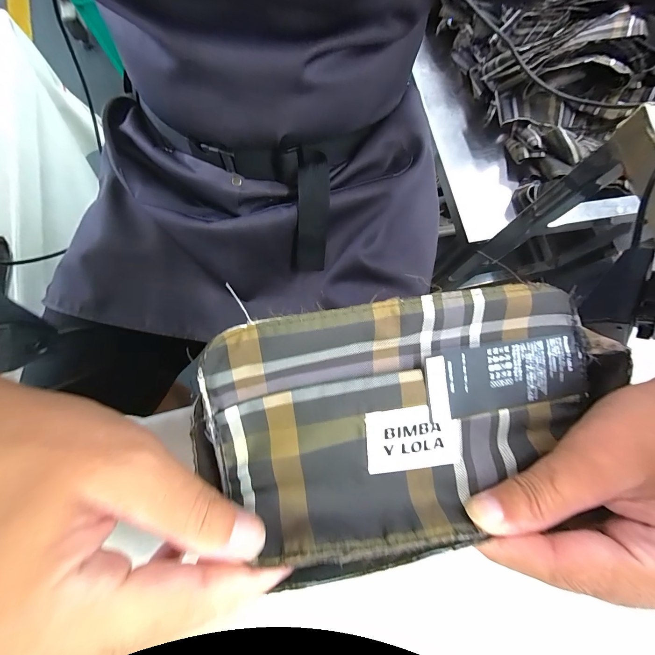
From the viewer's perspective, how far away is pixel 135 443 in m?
0.11

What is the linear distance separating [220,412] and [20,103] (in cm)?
80.1

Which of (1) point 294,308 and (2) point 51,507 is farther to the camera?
(1) point 294,308

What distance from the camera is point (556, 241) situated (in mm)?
867

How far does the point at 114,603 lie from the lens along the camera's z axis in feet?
0.28

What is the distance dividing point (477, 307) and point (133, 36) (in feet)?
1.15

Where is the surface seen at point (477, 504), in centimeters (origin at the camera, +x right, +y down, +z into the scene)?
(7.4, 8.7, 14.4)

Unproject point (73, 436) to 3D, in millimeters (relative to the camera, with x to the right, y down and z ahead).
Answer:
(-87, 37, 101)

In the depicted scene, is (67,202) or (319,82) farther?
(67,202)

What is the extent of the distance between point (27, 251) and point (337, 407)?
2.042ft

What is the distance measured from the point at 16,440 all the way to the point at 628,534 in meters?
0.22

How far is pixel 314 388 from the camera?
0.14 metres

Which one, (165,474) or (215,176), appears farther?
(215,176)

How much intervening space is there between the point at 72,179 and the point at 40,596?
2.682ft

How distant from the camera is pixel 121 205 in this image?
1.166 ft

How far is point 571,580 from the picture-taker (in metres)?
0.12

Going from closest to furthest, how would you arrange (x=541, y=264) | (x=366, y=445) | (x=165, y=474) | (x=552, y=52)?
1. (x=165, y=474)
2. (x=366, y=445)
3. (x=552, y=52)
4. (x=541, y=264)

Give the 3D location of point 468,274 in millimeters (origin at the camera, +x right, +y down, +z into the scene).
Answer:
(311, -116, 644)

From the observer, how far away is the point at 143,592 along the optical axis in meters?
0.09

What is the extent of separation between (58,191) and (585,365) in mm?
842

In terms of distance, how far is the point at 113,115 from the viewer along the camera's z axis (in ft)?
1.13

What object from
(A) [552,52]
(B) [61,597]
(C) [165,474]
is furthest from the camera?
(A) [552,52]

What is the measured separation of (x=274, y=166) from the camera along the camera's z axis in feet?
1.02
